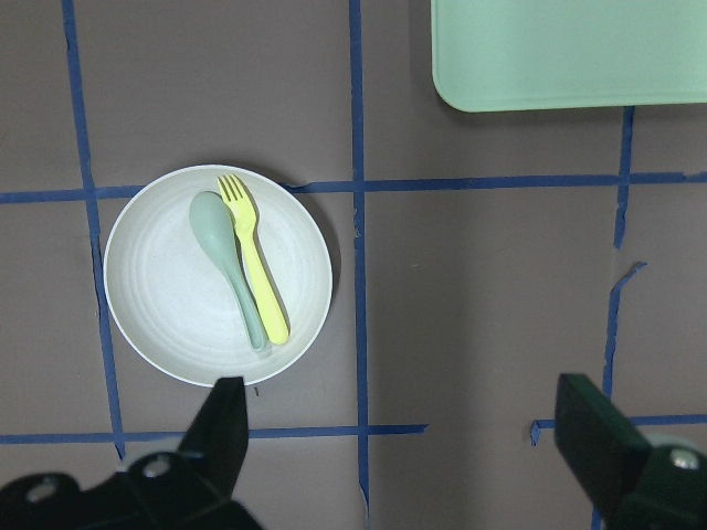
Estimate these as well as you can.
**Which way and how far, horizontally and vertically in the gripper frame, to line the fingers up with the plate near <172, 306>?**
19.1 centimeters to the left, then 6.5 centimeters down

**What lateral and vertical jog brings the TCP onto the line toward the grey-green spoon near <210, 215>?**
14.8 centimeters to the left, then 1.9 centimeters up

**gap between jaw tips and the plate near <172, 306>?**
36.2 centimeters

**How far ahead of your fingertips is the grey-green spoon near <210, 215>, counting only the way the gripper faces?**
29.0 centimeters

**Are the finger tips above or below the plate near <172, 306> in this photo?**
below

